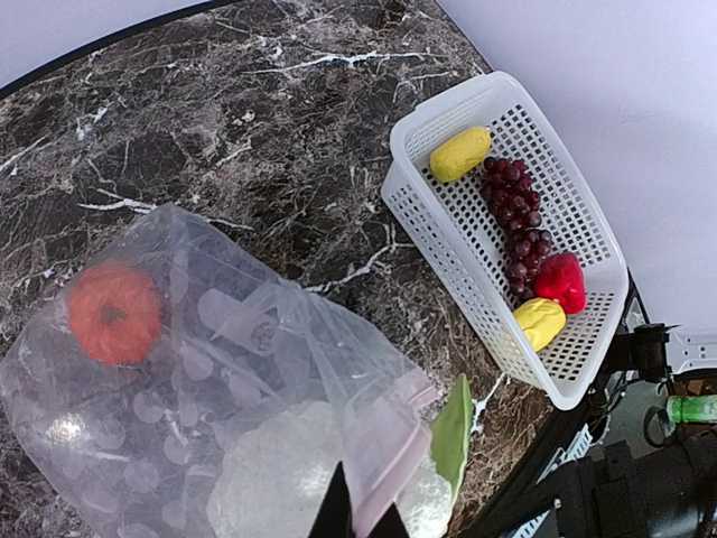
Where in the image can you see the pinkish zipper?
[387, 454]

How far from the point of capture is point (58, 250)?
0.899 ft

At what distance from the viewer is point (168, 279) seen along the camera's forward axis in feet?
0.938

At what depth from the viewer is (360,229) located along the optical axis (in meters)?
0.403

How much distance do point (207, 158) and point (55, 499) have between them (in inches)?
13.93

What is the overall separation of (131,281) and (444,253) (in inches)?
11.22

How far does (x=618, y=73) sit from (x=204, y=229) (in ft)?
2.154

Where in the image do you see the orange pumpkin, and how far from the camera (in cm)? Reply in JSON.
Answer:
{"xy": [112, 312], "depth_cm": 24.9}

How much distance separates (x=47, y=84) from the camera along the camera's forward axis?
28.6 cm

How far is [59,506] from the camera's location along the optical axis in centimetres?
22.6

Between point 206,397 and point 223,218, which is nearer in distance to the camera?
point 206,397

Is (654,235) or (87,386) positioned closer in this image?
(87,386)

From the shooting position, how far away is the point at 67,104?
11.57 inches

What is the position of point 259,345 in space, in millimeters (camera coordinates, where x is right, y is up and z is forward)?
(-69, -58, 290)

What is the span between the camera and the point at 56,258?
272 millimetres

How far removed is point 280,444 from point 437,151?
0.349 m

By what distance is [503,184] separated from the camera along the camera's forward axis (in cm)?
45.0

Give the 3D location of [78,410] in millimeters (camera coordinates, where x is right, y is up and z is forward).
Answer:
(-208, -108, 233)

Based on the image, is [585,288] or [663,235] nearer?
[585,288]
